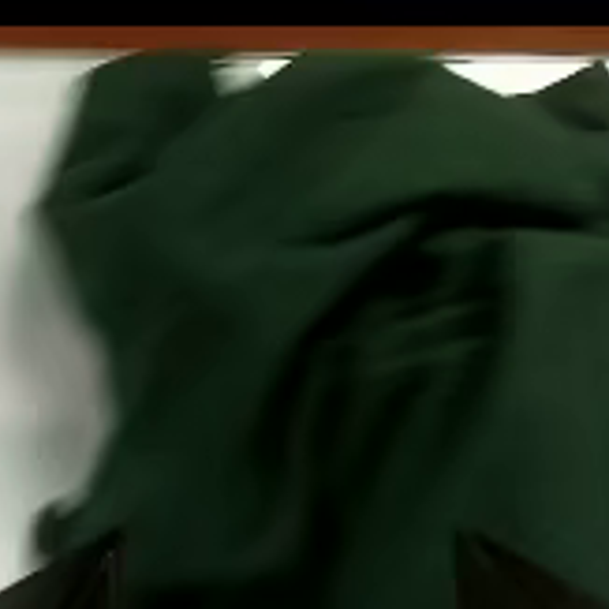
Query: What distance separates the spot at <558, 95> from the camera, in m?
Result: The camera is 0.366 m from the spot at <558, 95>.
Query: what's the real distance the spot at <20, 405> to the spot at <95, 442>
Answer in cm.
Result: 3.0 cm
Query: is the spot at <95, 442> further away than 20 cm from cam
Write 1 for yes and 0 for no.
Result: 1
